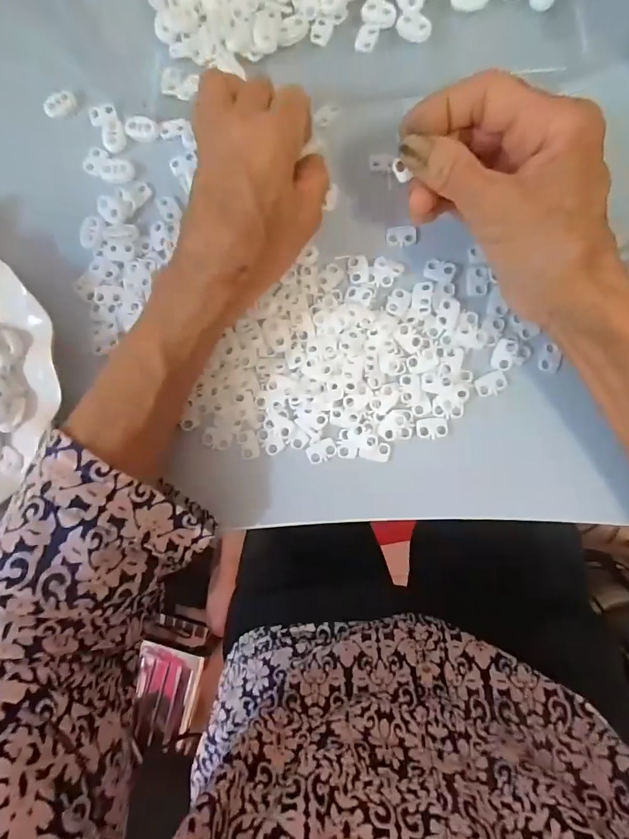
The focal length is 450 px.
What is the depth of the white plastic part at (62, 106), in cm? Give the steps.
Opposite edges: (43, 104), (77, 103)
True span ≈ 2.3 cm
Apparent span = √((77 - 43)² + (104 - 103)²) = 34 px
Distance = focal length × true span / apparent span = 450 × 2.3 / 34 = 30.4 cm
